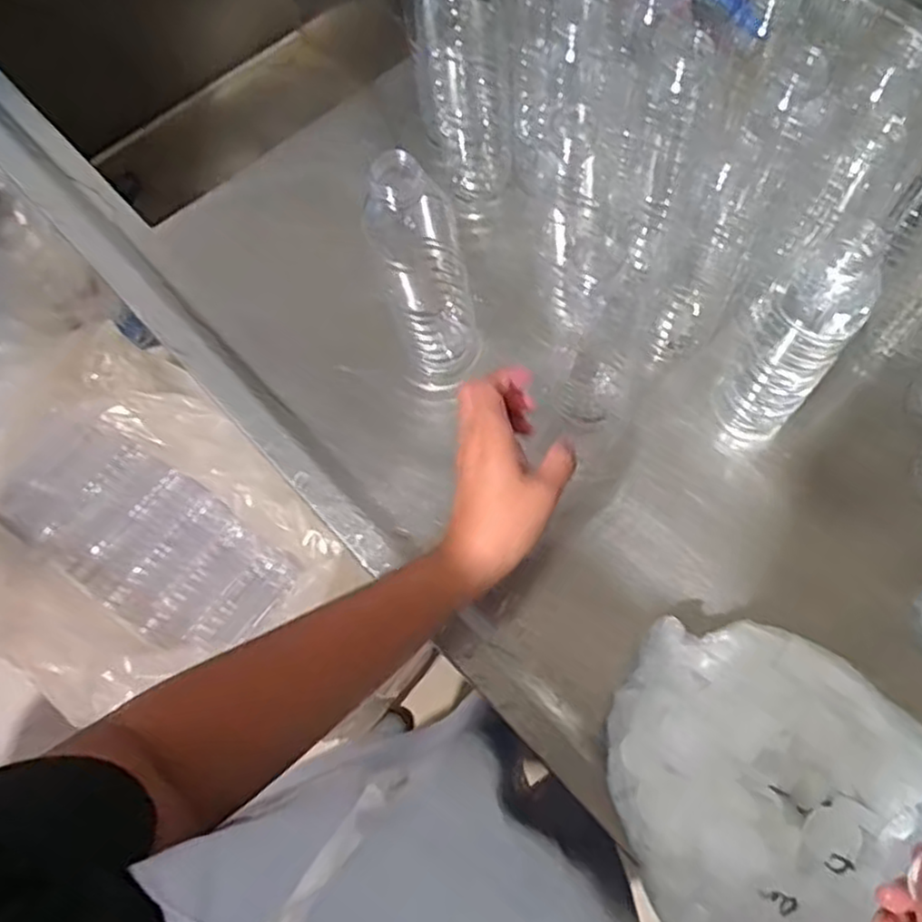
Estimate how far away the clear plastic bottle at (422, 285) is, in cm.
51.9
